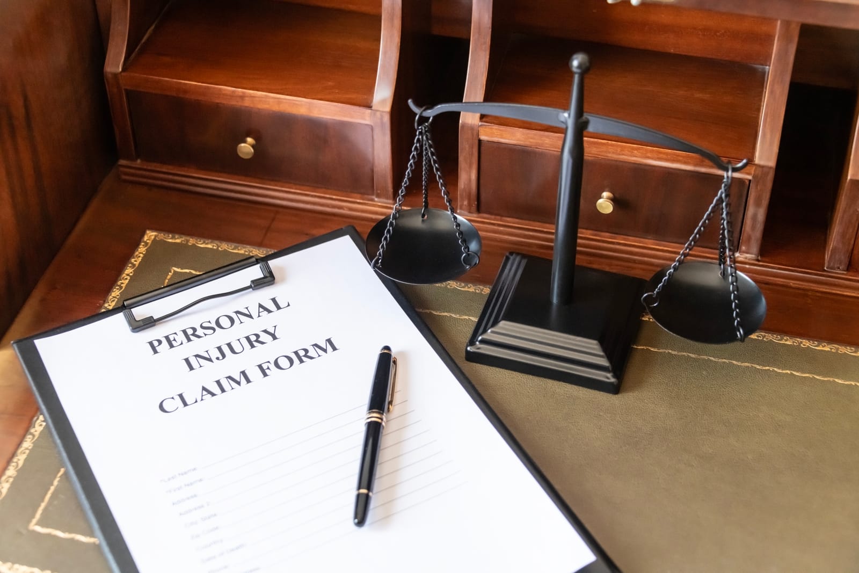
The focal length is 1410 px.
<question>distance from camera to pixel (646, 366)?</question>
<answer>about 90.6 cm</answer>
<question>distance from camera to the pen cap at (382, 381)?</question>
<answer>about 86.6 cm</answer>
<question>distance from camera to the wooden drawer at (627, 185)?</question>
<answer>about 96.4 cm</answer>
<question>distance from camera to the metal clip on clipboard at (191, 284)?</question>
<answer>about 93.7 cm</answer>
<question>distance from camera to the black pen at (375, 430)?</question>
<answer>about 83.8 cm</answer>
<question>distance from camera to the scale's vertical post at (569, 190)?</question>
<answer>about 84.1 cm</answer>
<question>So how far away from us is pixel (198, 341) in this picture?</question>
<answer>about 90.6 cm</answer>
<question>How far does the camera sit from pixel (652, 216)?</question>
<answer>about 97.9 cm</answer>
